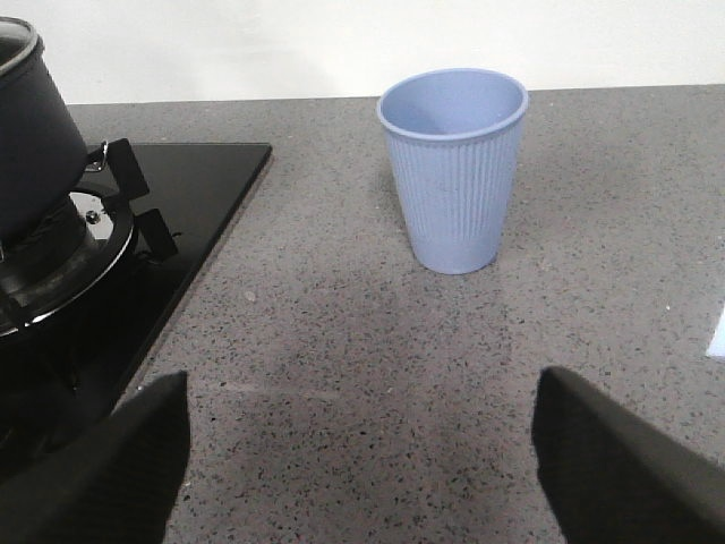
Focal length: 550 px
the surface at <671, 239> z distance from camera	0.353m
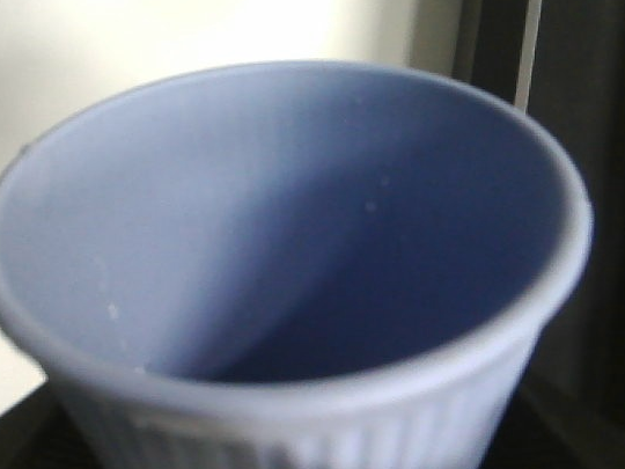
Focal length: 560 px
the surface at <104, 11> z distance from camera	0.359m
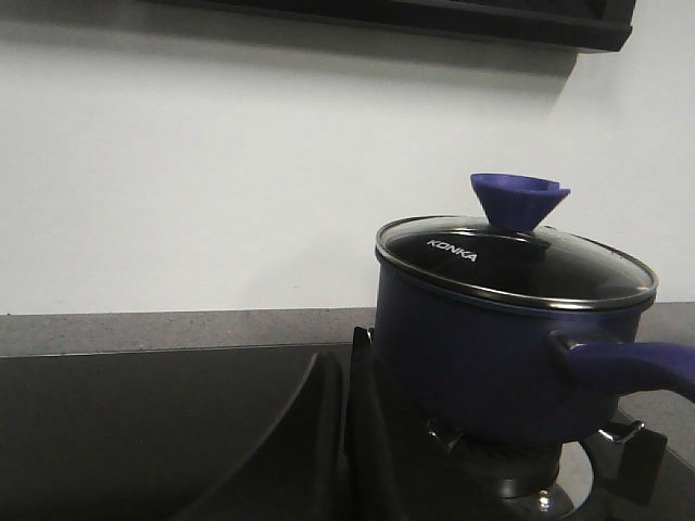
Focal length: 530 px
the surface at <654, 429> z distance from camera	0.432m
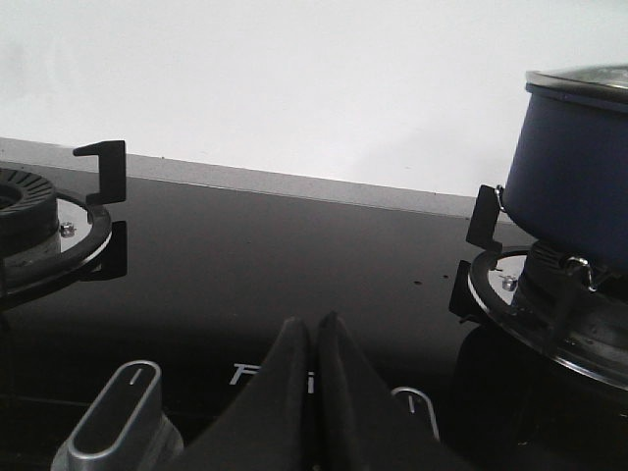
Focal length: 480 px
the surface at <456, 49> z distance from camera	0.524m
